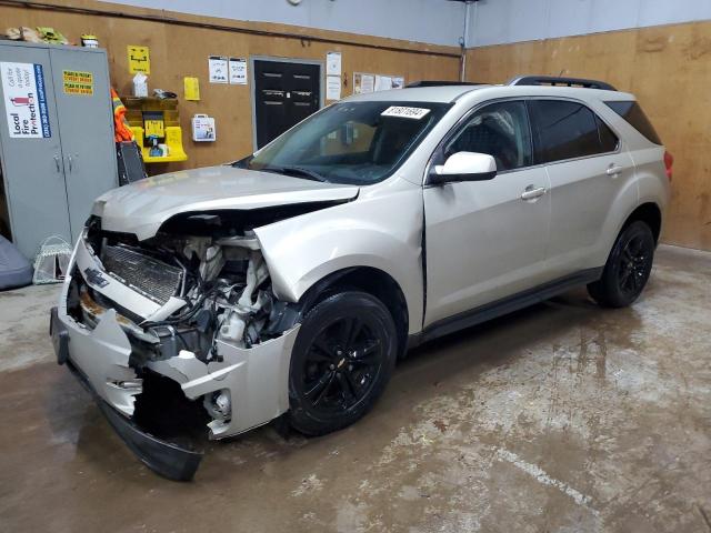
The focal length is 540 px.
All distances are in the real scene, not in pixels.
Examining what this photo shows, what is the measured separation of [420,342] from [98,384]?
144 centimetres

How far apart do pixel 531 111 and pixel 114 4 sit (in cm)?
420

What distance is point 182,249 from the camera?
7.32 feet

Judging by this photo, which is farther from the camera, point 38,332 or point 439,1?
point 439,1

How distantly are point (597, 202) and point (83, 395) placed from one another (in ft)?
10.3

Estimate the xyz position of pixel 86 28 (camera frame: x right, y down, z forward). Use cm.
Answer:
(-251, -222, 505)

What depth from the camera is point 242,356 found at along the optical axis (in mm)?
1966

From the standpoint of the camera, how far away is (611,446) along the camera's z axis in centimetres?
238

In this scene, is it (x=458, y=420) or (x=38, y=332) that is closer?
(x=458, y=420)

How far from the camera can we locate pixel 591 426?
2.53 metres

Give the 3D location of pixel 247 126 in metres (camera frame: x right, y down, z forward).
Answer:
(-1.24, -1.60, 6.17)

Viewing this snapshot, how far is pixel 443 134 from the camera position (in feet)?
8.58

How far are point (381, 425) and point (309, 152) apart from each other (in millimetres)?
1524

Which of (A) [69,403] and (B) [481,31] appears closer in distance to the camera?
(A) [69,403]

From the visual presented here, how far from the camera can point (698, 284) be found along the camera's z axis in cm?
467

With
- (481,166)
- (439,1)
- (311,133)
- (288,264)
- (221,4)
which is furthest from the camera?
(439,1)

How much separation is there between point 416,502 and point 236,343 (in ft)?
2.94

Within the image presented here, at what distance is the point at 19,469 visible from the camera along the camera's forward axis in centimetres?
220

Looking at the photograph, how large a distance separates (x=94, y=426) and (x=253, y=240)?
48.7 inches

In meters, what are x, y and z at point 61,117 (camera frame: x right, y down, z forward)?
(-2.55, -1.29, 4.69)

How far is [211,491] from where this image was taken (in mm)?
2080

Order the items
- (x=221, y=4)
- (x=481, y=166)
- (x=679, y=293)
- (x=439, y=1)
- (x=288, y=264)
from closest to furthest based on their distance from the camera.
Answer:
(x=288, y=264), (x=481, y=166), (x=679, y=293), (x=221, y=4), (x=439, y=1)

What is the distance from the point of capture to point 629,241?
148 inches
